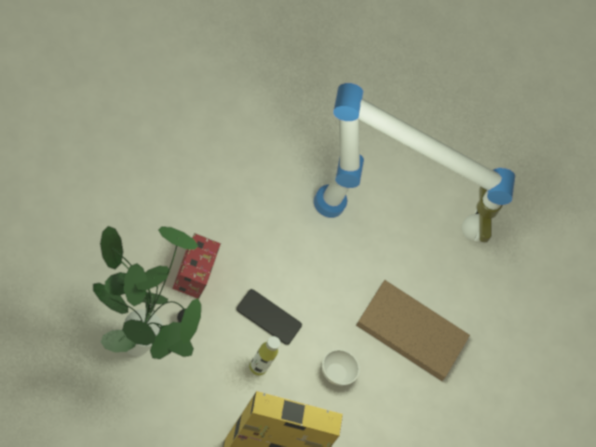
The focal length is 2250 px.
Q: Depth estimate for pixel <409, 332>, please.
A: 545 centimetres
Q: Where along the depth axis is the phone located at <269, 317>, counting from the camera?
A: 538 centimetres
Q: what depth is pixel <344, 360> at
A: 537 centimetres
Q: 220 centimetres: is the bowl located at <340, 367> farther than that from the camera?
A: yep
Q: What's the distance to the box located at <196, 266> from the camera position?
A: 531 centimetres
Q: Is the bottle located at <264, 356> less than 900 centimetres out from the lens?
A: yep
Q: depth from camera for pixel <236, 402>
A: 525 centimetres
